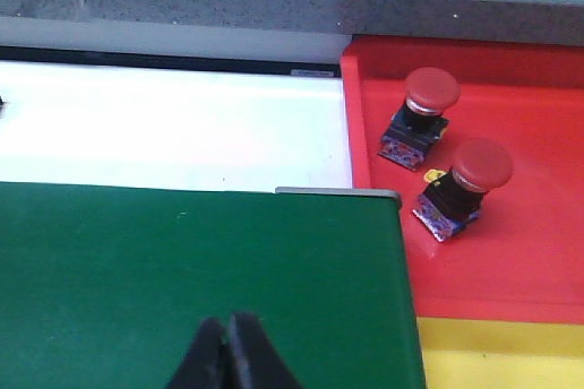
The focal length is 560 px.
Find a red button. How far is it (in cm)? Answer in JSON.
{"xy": [431, 87], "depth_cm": 38.5}
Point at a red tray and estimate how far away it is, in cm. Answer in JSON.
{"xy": [516, 266], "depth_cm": 39.6}
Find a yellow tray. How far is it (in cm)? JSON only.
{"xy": [483, 364], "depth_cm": 36.1}
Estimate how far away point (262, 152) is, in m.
0.45
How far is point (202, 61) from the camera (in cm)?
50.1
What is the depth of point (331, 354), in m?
0.29
